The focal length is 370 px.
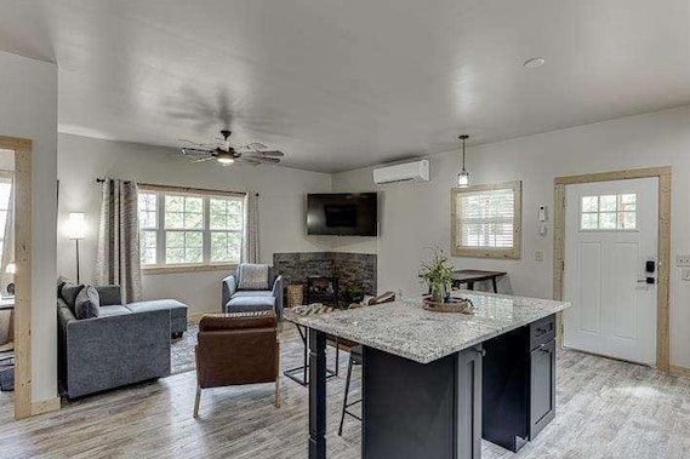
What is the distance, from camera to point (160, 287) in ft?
18.7

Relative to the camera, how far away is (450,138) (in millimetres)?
5064

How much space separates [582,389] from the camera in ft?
10.9

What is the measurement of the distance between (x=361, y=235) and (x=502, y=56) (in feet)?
14.8

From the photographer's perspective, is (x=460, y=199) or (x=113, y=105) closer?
(x=113, y=105)

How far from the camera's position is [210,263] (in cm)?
630

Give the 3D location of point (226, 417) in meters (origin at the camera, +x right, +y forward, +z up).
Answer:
(-0.91, 2.87, -1.45)

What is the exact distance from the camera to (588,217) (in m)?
4.29

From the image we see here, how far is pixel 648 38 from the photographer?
95.7 inches

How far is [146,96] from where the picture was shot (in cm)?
357

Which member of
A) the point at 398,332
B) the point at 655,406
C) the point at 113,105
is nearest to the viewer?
the point at 398,332

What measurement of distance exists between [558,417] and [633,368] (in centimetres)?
169

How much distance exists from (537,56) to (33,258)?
159 inches

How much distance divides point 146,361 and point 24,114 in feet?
7.30

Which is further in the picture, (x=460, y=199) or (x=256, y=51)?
(x=460, y=199)

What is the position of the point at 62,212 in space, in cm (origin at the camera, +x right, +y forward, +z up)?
(-370, 495, 22)

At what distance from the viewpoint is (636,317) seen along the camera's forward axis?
3940 millimetres

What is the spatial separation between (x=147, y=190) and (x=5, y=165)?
5.16 feet

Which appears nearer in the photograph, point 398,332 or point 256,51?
point 398,332

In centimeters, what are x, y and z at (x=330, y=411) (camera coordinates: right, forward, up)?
(-11, 297, -146)

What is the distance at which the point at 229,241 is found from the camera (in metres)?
6.58

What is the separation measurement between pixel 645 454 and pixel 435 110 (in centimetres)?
329

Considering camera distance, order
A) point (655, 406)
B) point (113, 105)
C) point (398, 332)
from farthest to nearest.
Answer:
point (113, 105) > point (655, 406) > point (398, 332)
